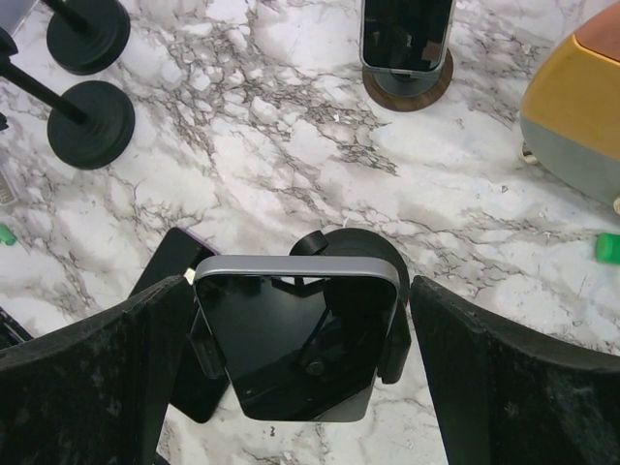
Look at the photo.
<question>Tell me how far into the scene the spot at pixel x=293, y=139 sits, measured from the camera. Reply in plain English.</question>
<answer>The estimated depth of the spot at pixel x=293, y=139 from the camera is 41.6 cm.</answer>
<question>Does the gap between the lens and the spot at pixel x=139, y=177 exceed 24 cm?</question>
<answer>Yes</answer>
<question>How far into the scene is the spot at pixel x=365, y=101, counting from the camera? Reply in plain English.</question>
<answer>The spot at pixel x=365, y=101 lies at roughly 40.8 cm from the camera.</answer>
<question>Going by depth from the camera, is the spot at pixel x=285, y=379 the nearer one relative to the spot at pixel x=186, y=265?</question>
<answer>Yes</answer>
<question>What distance is the spot at pixel x=339, y=63 from the camera at? Reply in plain English.</question>
<answer>The spot at pixel x=339, y=63 has a depth from the camera of 42.1 cm.</answer>
<question>At what distance from the camera does the spot at pixel x=153, y=157 appear? Reply in plain English.</question>
<answer>The z-distance from the camera to the spot at pixel x=153, y=157 is 44.6 cm.</answer>
